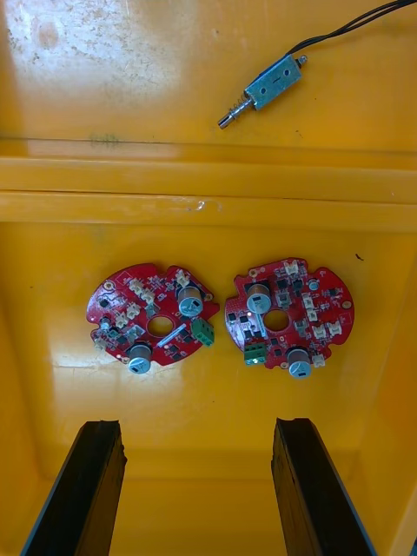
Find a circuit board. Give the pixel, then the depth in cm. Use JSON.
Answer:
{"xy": [148, 316], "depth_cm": 24.7}

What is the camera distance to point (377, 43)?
0.192 metres

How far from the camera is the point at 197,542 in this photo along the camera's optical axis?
29.3cm

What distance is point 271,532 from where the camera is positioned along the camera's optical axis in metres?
0.299

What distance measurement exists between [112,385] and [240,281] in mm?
141

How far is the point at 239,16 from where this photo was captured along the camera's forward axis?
0.187 meters

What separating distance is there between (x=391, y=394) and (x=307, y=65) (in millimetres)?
245

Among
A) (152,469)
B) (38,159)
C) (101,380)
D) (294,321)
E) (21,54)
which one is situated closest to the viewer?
(38,159)

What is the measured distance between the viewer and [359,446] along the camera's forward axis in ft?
1.022

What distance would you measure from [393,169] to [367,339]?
15.4 centimetres

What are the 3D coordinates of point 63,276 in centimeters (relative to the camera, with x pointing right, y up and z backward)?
(-9.8, -0.5, -24.6)

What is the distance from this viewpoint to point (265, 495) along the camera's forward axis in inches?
12.81

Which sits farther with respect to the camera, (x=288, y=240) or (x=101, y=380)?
(x=101, y=380)

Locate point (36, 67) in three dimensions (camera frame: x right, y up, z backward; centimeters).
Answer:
(-9.5, 11.8, -19.6)

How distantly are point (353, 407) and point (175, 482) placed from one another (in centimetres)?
18.4

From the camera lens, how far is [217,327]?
26.3 cm

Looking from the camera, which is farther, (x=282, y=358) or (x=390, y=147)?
(x=282, y=358)

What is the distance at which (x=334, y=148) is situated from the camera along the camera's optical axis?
0.213 m
